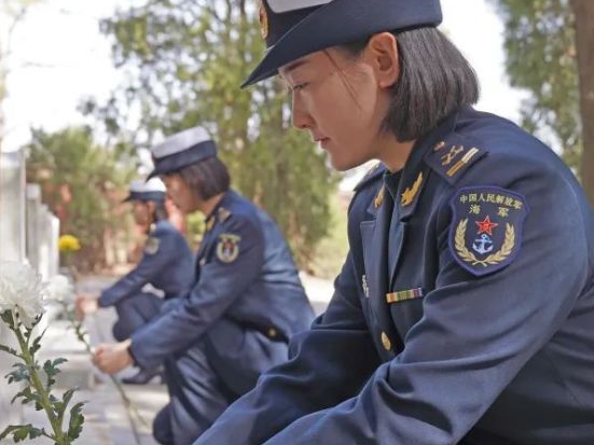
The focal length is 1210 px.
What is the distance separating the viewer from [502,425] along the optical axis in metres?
1.92

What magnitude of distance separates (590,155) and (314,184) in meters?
6.98

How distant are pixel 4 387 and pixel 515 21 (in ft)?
36.1

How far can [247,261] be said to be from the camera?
504 cm

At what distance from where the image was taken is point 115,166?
85.0 ft

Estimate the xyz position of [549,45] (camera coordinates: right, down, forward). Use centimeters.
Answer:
(310, -218, 1527)

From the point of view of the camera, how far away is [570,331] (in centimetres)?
185

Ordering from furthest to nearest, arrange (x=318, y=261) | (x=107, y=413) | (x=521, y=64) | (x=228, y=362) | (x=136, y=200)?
(x=318, y=261), (x=521, y=64), (x=136, y=200), (x=107, y=413), (x=228, y=362)

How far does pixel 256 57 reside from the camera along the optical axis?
15070 millimetres

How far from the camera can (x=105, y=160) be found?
26.0m

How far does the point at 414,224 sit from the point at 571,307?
0.31 meters

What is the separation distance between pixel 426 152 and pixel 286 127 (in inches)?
550

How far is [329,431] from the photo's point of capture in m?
1.78

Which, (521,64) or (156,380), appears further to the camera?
(521,64)

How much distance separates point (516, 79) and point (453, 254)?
1428cm

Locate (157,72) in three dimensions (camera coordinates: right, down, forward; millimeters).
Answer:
(-1886, -2036, 16397)

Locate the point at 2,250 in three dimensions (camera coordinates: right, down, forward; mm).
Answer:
(-1356, 129, 5516)

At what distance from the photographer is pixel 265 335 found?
5.20 metres

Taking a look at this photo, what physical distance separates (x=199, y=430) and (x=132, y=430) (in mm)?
1295

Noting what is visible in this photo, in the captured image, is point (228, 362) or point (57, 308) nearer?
point (228, 362)

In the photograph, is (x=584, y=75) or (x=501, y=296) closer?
(x=501, y=296)

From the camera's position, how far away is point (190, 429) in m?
5.39

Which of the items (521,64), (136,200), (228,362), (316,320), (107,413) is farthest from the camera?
(521,64)
